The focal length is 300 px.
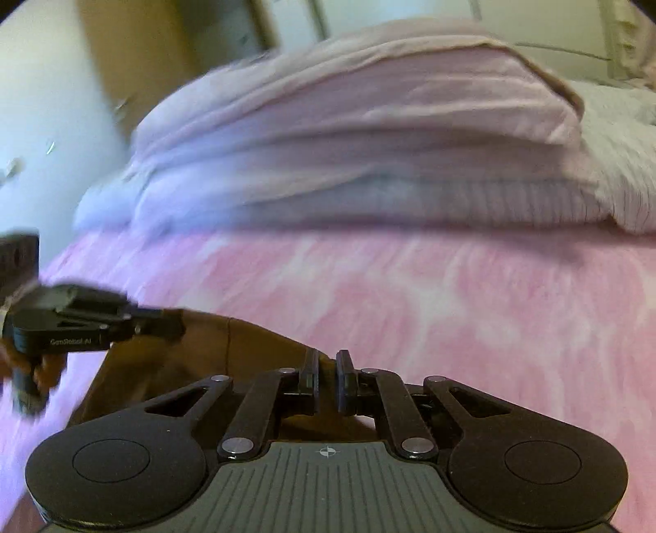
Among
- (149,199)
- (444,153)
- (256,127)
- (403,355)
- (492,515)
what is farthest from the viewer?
(149,199)

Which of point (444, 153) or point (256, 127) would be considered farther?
point (256, 127)

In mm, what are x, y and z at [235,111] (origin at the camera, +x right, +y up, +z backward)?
(-106, 222, -340)

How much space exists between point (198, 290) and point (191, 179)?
197 mm

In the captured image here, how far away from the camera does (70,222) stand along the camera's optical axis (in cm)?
148.5

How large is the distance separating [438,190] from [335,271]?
146 mm

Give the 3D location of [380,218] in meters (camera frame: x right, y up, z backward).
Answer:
(0.078, 0.078, -0.359)

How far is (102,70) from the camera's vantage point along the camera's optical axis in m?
1.41

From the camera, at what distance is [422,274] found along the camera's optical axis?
10.85 inches

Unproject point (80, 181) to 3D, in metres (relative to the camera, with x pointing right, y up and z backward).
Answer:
(-1.599, 0.683, -1.513)

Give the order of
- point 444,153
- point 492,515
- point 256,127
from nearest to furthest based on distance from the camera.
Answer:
1. point 492,515
2. point 444,153
3. point 256,127

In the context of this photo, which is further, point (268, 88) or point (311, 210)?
point (311, 210)

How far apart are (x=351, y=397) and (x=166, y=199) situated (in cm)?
51.4

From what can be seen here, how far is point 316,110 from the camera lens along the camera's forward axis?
302 millimetres

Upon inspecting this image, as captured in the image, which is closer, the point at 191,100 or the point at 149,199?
the point at 191,100

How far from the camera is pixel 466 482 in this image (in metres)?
0.04

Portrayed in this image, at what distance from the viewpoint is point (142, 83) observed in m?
1.74

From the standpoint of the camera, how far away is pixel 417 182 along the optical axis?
0.31 metres

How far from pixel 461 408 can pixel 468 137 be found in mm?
284

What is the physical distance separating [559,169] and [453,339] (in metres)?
0.22

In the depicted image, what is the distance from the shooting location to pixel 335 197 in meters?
0.36

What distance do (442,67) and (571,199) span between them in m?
0.20

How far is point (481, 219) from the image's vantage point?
0.30m
